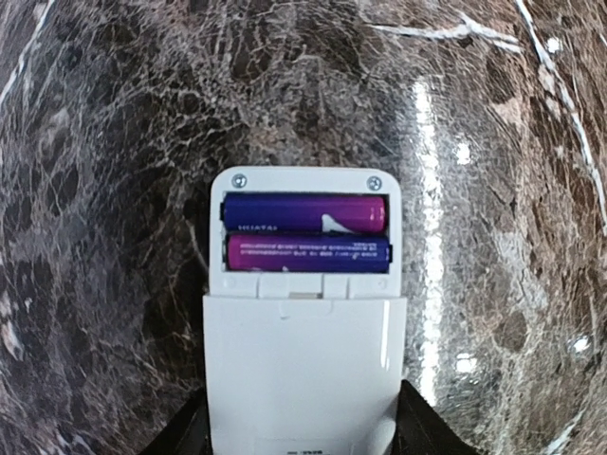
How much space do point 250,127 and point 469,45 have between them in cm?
9.4

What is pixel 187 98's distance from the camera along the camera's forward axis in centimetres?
10.0

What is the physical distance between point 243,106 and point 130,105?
4.2 cm

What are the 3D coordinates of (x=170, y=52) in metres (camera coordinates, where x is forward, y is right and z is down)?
(0.101, -0.046, -0.064)

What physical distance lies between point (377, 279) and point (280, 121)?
0.057 m

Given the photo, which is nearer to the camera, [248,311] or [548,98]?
[248,311]

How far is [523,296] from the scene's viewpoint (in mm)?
100

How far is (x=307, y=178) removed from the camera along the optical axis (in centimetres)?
8.6

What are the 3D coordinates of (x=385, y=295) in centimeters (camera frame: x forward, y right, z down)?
(8.3, 2.4, 1.8)

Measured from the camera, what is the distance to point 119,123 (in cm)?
9.9

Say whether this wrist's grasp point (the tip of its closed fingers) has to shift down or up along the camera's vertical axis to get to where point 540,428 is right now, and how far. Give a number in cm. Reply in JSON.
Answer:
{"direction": "down", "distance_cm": 3.6}

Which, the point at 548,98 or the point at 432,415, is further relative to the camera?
the point at 548,98

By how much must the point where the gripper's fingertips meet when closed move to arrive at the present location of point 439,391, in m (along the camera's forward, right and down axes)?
(0.005, 0.048, 0.004)

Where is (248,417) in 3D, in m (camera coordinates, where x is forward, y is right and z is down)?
(0.080, -0.013, 0.053)

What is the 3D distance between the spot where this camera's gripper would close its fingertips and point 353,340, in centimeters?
3.0

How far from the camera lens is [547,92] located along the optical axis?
10.4 cm

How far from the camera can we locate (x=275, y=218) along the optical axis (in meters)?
0.084

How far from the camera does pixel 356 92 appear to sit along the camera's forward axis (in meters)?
0.101

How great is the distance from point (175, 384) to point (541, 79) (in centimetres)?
18.9

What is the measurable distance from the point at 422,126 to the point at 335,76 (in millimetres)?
34

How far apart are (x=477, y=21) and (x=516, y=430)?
0.175 metres

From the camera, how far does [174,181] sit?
0.324ft

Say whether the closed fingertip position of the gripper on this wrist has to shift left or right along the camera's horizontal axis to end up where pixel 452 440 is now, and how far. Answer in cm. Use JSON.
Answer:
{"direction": "right", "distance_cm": 3.3}

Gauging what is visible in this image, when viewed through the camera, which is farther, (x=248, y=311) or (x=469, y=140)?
(x=469, y=140)

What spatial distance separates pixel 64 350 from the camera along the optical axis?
0.095 m
